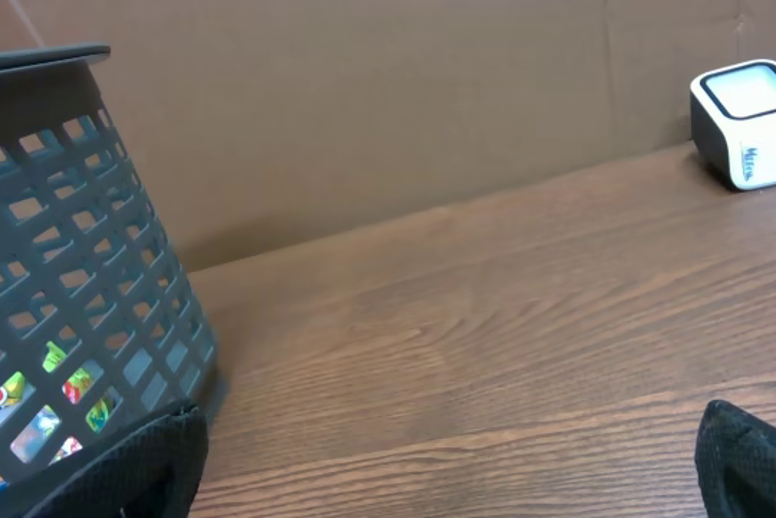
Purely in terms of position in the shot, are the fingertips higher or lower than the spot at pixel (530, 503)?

In the shot, the fingertips appear higher than the spot at pixel (530, 503).

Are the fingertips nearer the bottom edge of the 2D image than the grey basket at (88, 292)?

Yes.

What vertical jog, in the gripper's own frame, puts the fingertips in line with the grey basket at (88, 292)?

In the gripper frame, the vertical correction needed to align with the grey basket at (88, 292) is 6.5 centimeters down.

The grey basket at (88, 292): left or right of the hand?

To center on the grey basket, the arm must translate left.

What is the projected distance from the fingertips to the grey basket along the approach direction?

The remaining forward travel before the fingers are even with the grey basket is 16.5 centimeters.

